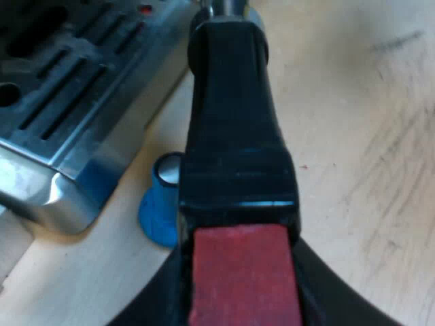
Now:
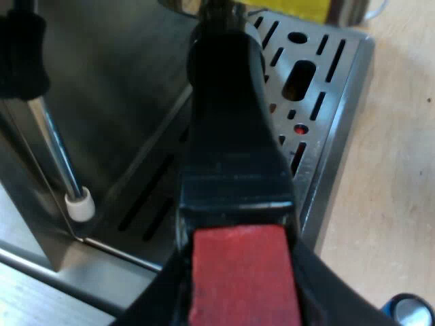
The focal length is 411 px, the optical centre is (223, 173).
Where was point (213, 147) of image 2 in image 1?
moved
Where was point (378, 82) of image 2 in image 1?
out of view
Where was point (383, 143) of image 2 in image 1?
hidden
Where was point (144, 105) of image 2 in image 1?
out of view
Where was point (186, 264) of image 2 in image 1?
on the gripper
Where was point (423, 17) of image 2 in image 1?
out of view
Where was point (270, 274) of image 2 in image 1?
moved
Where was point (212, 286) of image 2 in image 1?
moved
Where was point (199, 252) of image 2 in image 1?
moved
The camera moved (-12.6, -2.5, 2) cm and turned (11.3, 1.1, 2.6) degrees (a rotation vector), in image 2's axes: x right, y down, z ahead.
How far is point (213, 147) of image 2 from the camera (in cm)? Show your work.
Match in image 1: it moved, so can't triangulate
Depth by eye ~ 9.7 cm
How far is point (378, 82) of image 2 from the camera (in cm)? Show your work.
Match in image 1: out of view, so can't triangulate
Depth by eye ~ 43.9 cm
